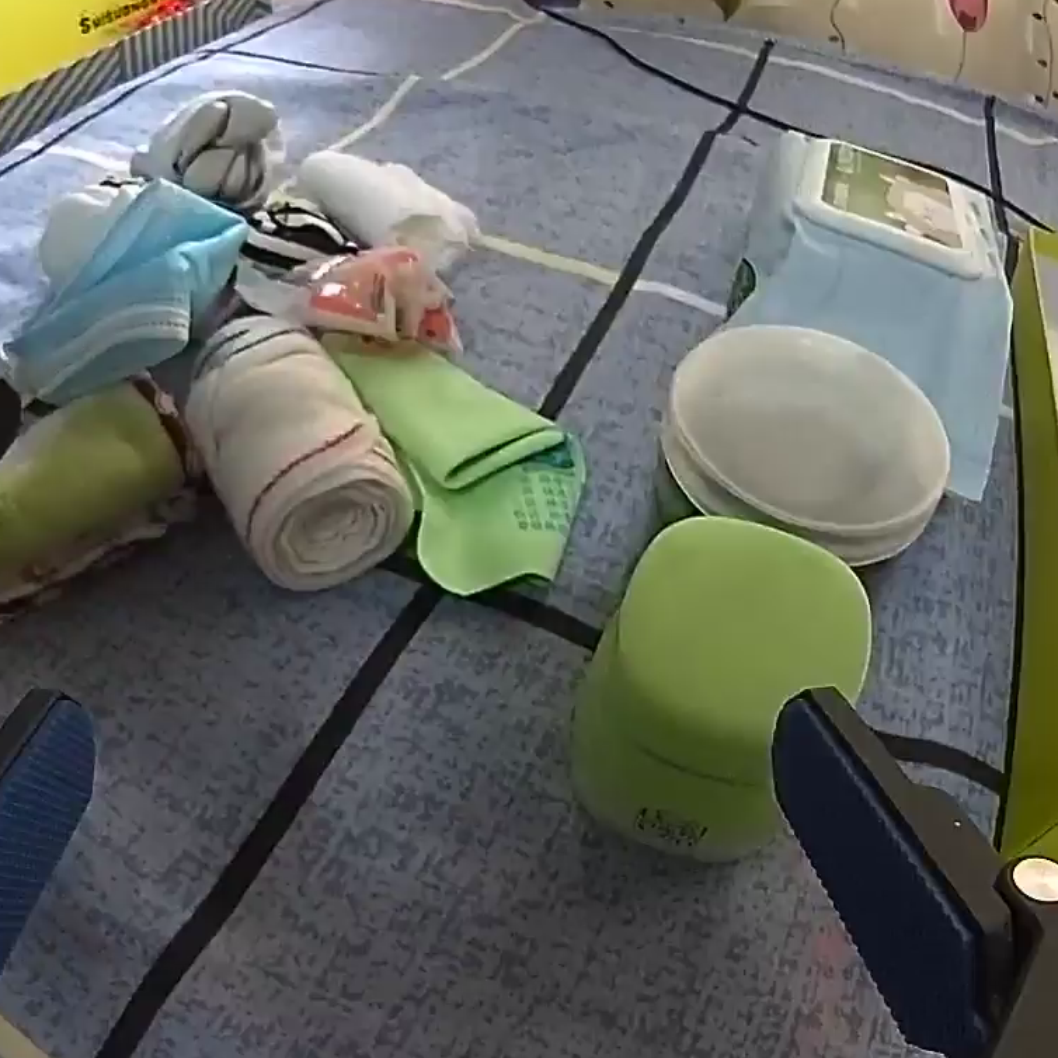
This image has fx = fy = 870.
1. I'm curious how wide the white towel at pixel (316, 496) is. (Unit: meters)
Close to 0.044 m.
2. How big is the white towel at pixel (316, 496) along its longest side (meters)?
Around 0.078 m, longest side.
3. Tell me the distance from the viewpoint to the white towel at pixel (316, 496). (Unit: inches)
7.9 in.
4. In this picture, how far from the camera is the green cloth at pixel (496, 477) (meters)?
I'd say 0.243 m.
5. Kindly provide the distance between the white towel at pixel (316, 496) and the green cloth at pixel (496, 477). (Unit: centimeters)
Around 6.1 cm.
